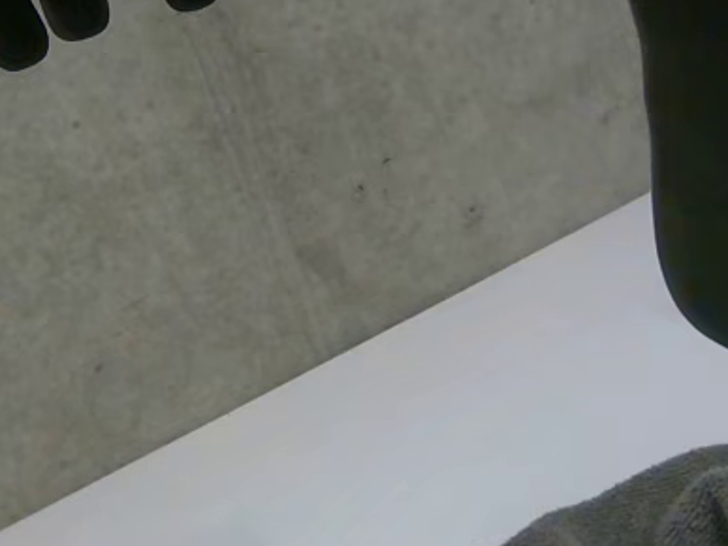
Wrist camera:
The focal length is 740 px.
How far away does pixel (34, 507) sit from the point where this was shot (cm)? Somewhere near 68.3 cm.
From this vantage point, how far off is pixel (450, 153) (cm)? 79.1 cm, roughly.
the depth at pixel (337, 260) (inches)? Depth: 30.0 in.
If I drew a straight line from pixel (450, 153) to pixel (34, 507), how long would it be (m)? Looks like 0.541 m.
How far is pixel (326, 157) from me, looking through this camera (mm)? I'd say 734 mm.
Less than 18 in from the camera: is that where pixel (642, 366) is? No
